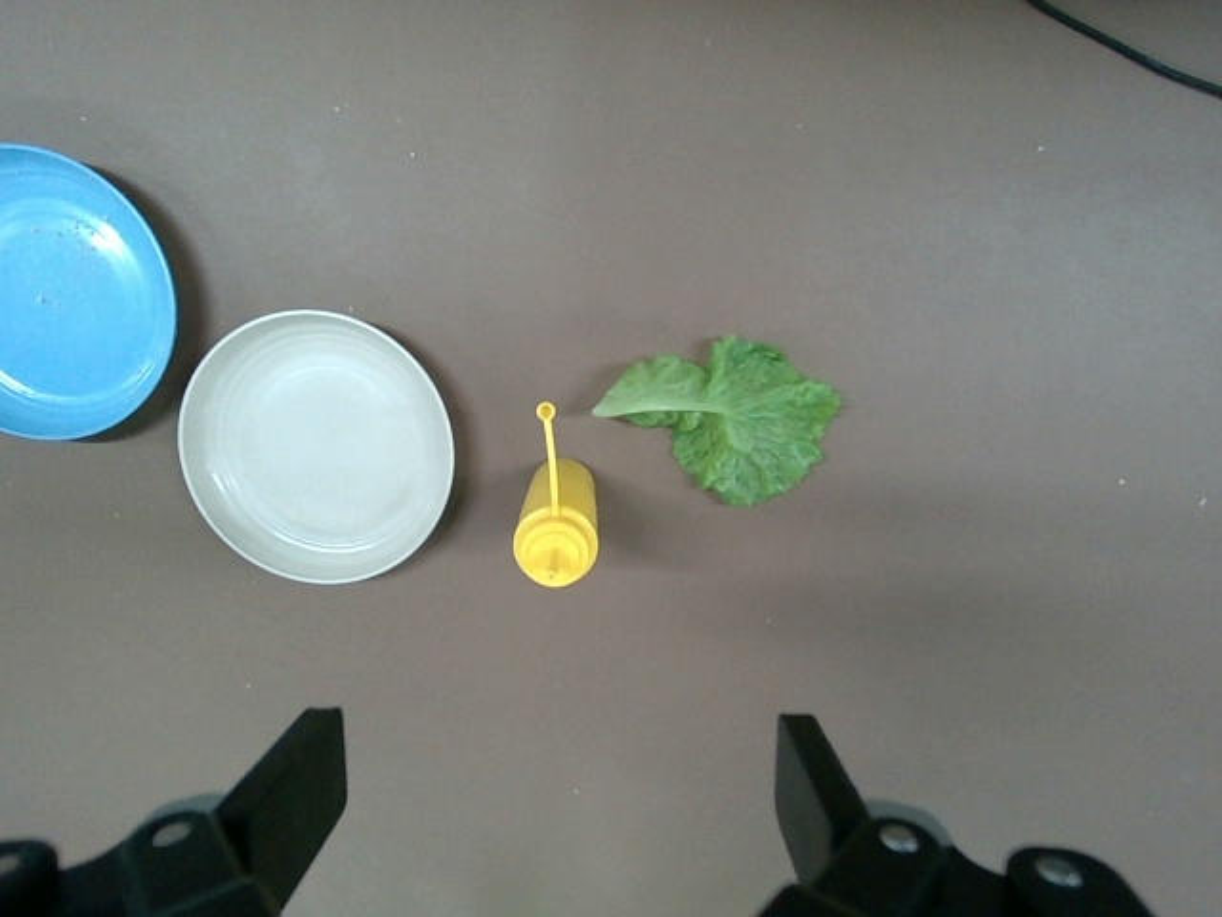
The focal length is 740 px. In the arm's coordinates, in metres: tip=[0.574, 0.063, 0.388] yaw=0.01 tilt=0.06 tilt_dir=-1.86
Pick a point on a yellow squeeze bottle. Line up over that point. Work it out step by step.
Yellow squeeze bottle: pixel (558, 524)
Spot straight below the gripper: (604, 452)
Offset right in the picture ≈ -0.022 m
Offset up in the picture ≈ -0.016 m
Picture right, in the arm's axes = (cos(yaw), sin(yaw)) = (cos(0.01), sin(0.01)) = (1.000, 0.010)
Picture up, in the arm's axes = (-sin(yaw), cos(yaw)) = (-0.010, 1.000)
Move = offset right × picture right + offset up × picture up = -0.022 × (1.000, 0.010) + (-0.016) × (-0.010, 1.000) = (-0.022, -0.016) m
New position = tip + move = (0.574, 0.063) + (-0.022, -0.016) = (0.552, 0.047) m
Length of the move = √((-0.022)² + (-0.016)²) = 0.027 m
Lined up before moving (within 0.02 m)? 0.027 ≥ 0.02, so no
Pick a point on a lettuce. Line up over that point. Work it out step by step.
Lettuce: pixel (745, 415)
Spot straight below the gripper: (604, 452)
Offset right in the picture ≈ 0.100 m
Offset up in the picture ≈ 0.029 m
Picture right, in the arm's axes = (cos(yaw), sin(yaw)) = (cos(0.01), sin(0.01)) = (1.000, 0.010)
Picture up, in the arm's axes = (-sin(yaw), cos(yaw)) = (-0.010, 1.000)
Move = offset right × picture right + offset up × picture up = 0.100 × (1.000, 0.010) + 0.029 × (-0.010, 1.000) = (0.100, 0.030) m
New position = tip + move = (0.574, 0.063) + (0.100, 0.030) = (0.674, 0.093) m
Length of the move = √(0.100² + 0.030²) = 0.104 m
Lined up before moving (within 0.02 m)? 0.104 ≥ 0.02, so no
